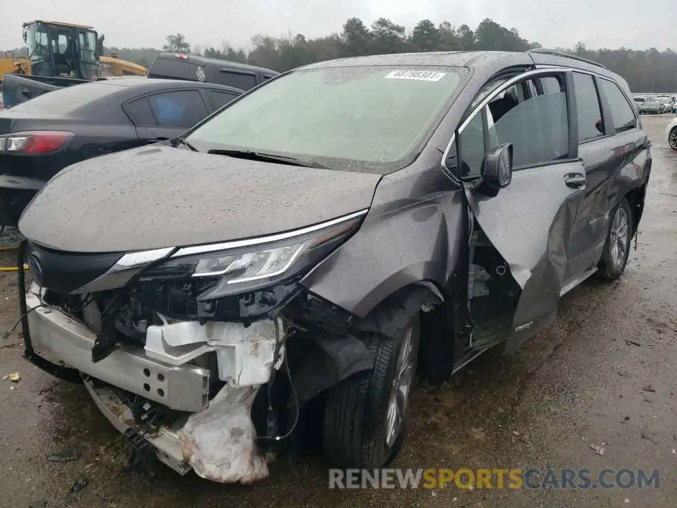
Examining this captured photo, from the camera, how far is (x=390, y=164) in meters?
2.46

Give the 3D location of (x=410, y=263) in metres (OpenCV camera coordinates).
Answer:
(0.29, 0.04, 2.22)

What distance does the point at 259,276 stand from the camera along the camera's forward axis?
1887 mm

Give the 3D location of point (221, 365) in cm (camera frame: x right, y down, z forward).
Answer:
(-40, 38, 192)

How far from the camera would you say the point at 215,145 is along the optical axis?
121 inches

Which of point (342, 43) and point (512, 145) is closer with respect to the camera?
point (512, 145)

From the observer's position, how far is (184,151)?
2.98 m

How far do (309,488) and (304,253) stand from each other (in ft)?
3.53

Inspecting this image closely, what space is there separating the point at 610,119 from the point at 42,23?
1741 centimetres

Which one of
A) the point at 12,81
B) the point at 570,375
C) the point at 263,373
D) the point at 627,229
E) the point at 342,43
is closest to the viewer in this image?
the point at 263,373

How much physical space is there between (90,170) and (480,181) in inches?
73.3

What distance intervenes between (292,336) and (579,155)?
2496 mm

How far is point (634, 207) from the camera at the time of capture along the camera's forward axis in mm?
5141

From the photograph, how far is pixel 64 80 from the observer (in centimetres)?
834

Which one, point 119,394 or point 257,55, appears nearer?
point 119,394

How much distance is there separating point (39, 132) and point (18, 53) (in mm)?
19057

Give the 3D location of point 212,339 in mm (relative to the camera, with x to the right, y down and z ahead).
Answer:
(-428, 293, 1908)

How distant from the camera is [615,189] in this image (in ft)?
14.1

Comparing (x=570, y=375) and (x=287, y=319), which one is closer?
(x=287, y=319)

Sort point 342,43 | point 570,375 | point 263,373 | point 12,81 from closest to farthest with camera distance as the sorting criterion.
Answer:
point 263,373 → point 570,375 → point 12,81 → point 342,43

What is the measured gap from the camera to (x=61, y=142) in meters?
4.50

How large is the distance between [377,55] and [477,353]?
6.38ft

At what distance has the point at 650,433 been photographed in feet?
9.56
